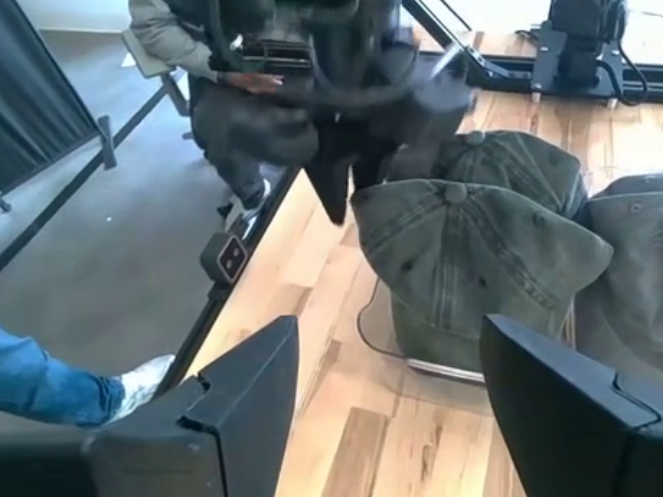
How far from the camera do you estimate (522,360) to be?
82 millimetres

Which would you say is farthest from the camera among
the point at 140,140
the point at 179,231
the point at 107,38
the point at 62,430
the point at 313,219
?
the point at 107,38

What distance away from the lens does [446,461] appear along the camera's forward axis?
1.321ft

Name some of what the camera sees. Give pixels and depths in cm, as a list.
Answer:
- hat [482, 239]: 31.7 cm

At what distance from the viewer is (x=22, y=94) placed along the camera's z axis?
2.049m

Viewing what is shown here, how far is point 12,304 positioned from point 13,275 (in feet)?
0.503

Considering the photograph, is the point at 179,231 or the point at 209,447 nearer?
the point at 209,447

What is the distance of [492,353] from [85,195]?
238.1 cm

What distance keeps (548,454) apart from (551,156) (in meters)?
0.337

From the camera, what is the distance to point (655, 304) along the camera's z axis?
0.326 metres

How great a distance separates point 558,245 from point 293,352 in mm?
257

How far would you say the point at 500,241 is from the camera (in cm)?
31.1

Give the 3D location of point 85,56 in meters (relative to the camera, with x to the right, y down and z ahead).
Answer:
(-1.617, -1.264, 3.118)

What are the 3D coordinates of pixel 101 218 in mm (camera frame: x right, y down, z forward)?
(-987, -130, 2037)

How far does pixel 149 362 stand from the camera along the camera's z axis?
1.500 m

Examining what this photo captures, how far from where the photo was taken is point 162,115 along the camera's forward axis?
2.502m

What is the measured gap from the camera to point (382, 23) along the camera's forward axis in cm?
28.5

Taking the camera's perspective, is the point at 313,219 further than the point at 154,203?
No
